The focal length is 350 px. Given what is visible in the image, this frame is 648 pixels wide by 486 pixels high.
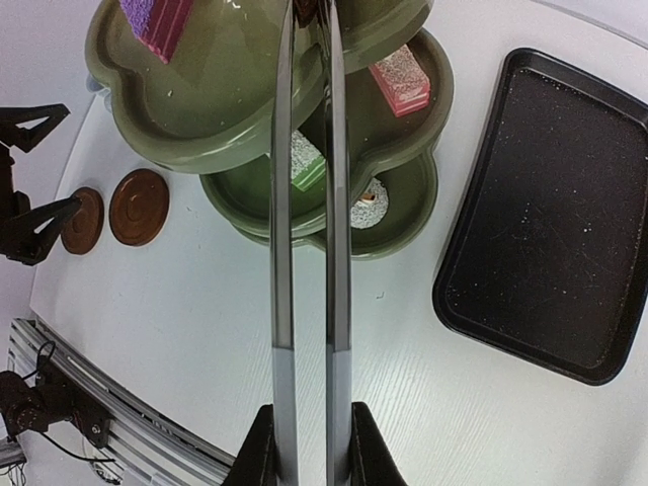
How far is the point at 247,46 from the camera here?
15.0cm

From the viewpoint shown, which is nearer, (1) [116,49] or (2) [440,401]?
(1) [116,49]

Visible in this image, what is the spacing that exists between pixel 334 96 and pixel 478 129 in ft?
1.048

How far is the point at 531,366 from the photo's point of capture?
302 millimetres

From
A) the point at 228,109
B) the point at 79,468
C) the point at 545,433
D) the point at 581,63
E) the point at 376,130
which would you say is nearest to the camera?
the point at 228,109

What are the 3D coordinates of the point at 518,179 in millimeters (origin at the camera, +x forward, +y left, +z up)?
(330, -219, 69)

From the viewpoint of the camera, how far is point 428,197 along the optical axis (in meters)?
0.340

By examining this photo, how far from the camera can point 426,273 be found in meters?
0.344

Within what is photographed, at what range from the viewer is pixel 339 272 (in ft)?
0.273

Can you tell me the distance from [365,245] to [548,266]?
7.88 inches

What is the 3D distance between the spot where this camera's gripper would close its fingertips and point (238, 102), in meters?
0.131

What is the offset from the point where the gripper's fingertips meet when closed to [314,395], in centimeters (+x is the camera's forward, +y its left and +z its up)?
(26.1, 0.2, -11.3)

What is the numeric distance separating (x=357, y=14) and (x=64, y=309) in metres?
0.592

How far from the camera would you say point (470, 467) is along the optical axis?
30.1 centimetres

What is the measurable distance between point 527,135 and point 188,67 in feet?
1.156

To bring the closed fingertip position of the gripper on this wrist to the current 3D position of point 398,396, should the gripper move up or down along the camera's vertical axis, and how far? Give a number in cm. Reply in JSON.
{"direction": "down", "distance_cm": 10.7}

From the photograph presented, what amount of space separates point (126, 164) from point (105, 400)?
357 millimetres

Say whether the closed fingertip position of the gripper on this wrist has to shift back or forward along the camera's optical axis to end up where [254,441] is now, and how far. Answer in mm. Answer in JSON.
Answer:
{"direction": "back", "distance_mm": 20}

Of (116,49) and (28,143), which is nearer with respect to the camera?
(116,49)

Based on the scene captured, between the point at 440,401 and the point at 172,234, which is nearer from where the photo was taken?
the point at 440,401

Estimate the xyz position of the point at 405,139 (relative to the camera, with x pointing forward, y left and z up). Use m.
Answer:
(0.225, -0.060, 0.071)

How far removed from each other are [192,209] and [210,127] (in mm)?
299

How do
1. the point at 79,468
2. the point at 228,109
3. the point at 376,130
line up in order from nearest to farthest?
the point at 228,109 < the point at 376,130 < the point at 79,468

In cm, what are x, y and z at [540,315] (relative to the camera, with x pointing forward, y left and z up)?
(30.6, -23.2, -7.5)

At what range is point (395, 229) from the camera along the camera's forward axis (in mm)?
352

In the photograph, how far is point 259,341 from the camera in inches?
14.88

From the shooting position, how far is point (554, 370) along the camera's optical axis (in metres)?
0.280
